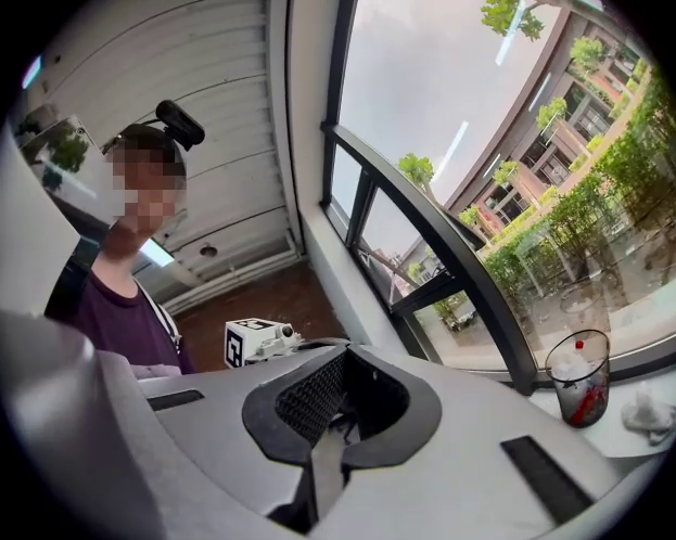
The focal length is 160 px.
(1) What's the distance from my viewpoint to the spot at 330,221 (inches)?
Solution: 58.3 inches
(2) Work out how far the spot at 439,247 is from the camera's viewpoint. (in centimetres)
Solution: 54.7 centimetres
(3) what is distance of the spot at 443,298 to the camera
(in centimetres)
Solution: 66.3 centimetres
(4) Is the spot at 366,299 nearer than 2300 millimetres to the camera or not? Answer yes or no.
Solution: yes
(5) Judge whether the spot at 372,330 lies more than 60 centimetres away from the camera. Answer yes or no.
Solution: yes
